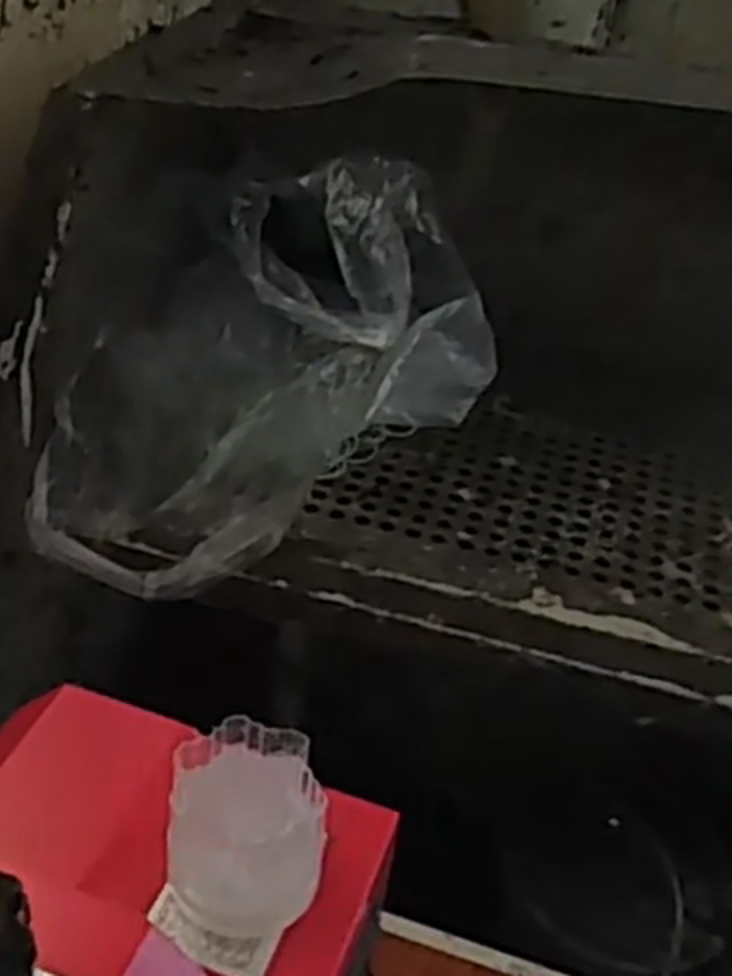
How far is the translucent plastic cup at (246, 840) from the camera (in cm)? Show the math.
Edges: (243, 715), (243, 936)
Actual span: about 10.7 cm
Apparent span = 936 - 715 = 221 px
Focal length: about 1160 px
Depth = focal length * actual span / apparent span = 1160 * 10.7 / 221 = 56.2 cm
